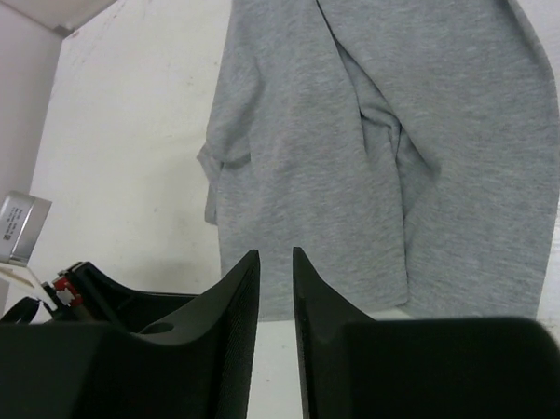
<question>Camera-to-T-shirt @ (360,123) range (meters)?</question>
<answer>0.28</answer>
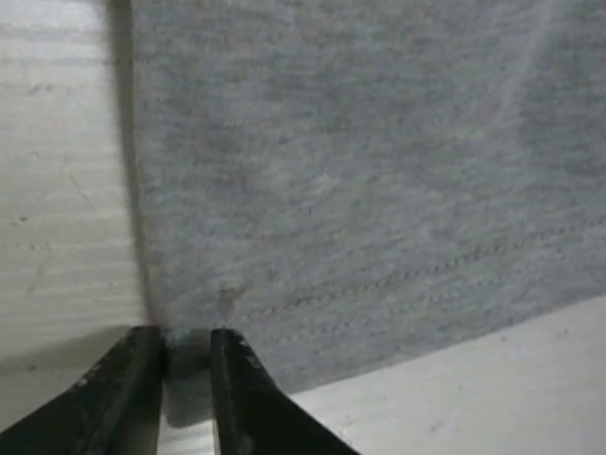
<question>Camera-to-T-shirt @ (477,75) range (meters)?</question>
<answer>0.17</answer>
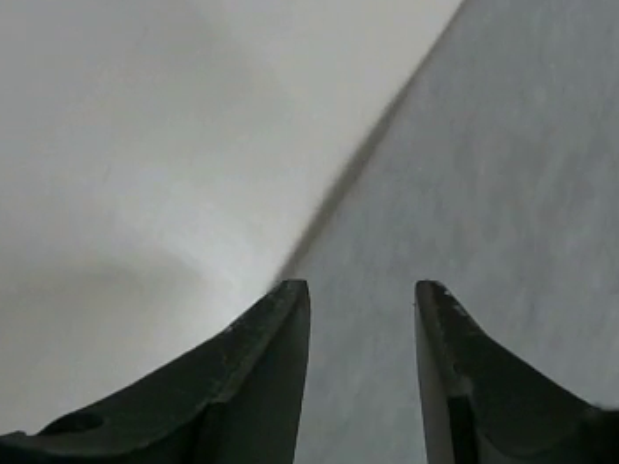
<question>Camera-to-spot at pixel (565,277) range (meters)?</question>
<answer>0.29</answer>
